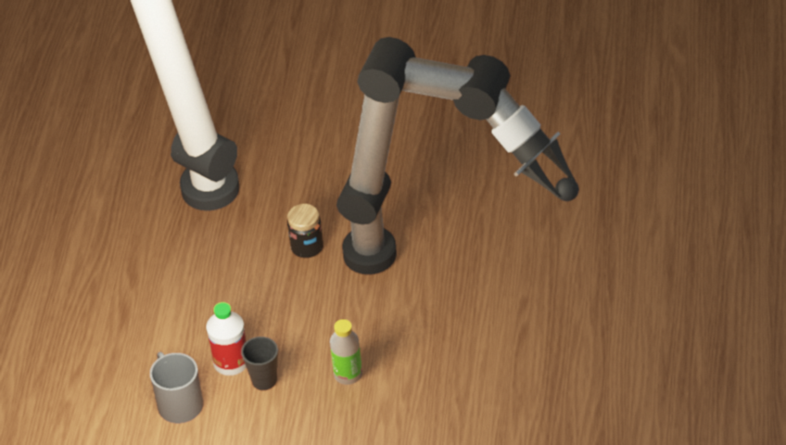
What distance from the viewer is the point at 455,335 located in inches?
160.89

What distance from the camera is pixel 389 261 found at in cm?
419.3

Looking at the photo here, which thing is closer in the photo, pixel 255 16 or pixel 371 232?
pixel 371 232

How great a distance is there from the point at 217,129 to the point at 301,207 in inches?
14.91

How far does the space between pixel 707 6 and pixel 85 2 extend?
1.335 meters

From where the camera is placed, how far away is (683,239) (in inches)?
165.96

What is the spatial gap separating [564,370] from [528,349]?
0.263ft

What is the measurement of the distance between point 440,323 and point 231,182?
0.537 metres

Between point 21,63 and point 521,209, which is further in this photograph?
point 21,63

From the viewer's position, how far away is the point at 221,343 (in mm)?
3985

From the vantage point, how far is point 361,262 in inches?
164.40

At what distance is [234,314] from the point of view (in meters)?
3.992

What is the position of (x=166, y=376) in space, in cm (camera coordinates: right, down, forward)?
(-41.1, 28.0, 400.2)

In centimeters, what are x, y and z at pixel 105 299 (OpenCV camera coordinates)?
(-54.7, 14.7, 419.3)

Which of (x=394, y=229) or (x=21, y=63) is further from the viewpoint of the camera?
(x=21, y=63)

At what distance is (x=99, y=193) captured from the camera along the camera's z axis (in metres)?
4.385

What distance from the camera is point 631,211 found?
4272 mm
